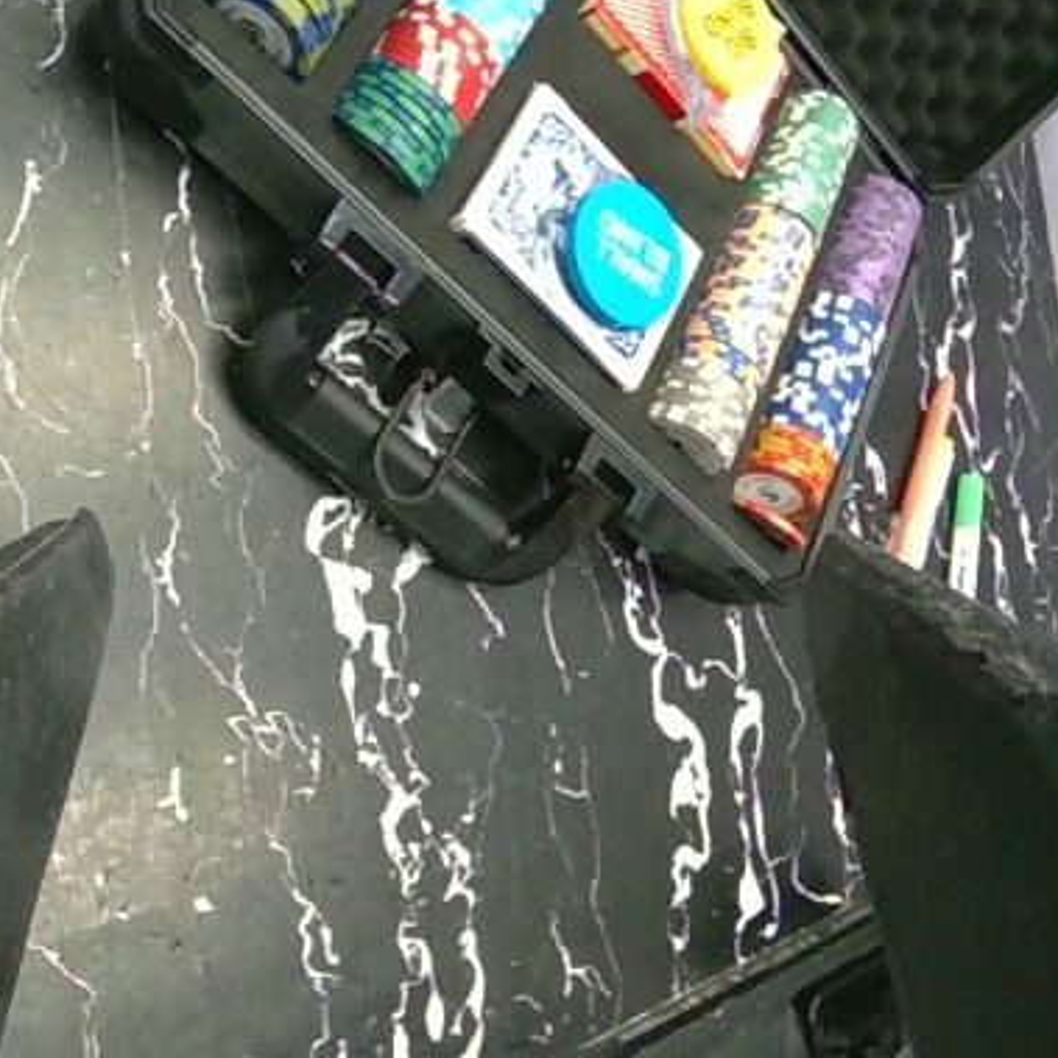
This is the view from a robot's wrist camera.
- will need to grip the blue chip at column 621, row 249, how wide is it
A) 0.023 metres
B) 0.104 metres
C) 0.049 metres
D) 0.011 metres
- C)
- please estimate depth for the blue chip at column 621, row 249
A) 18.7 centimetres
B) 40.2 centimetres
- B)
